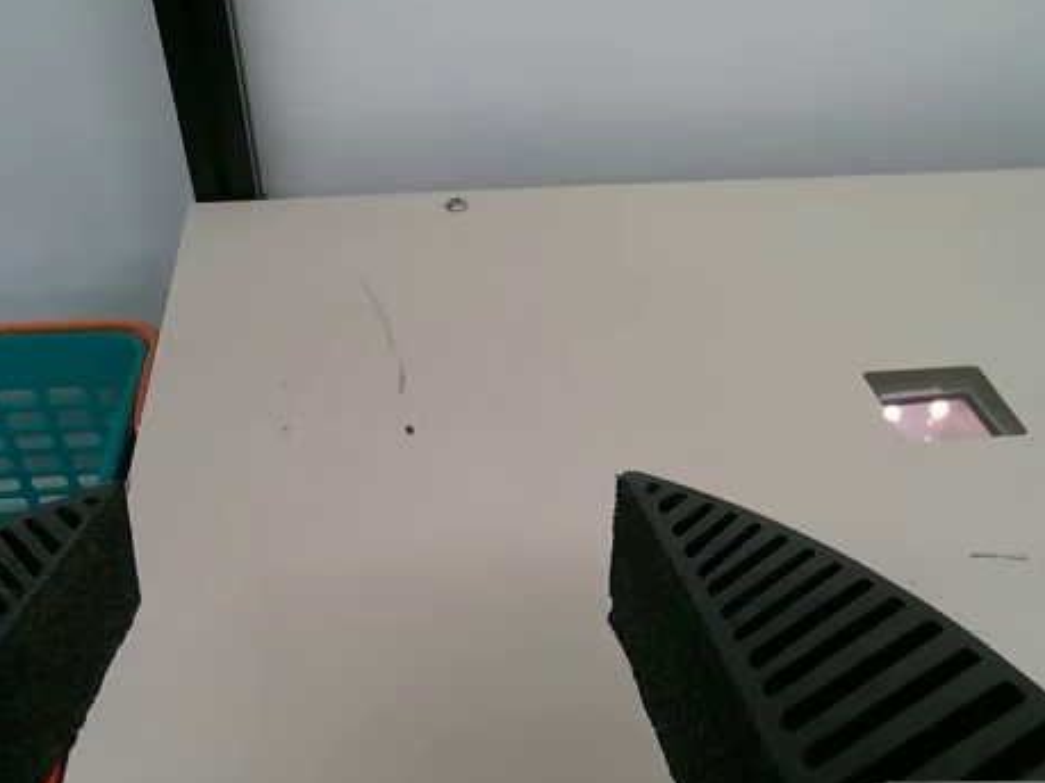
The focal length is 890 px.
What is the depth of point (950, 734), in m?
0.083
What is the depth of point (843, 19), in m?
0.558
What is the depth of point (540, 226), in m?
0.535
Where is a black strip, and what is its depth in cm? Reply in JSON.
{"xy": [196, 71], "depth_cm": 51.6}
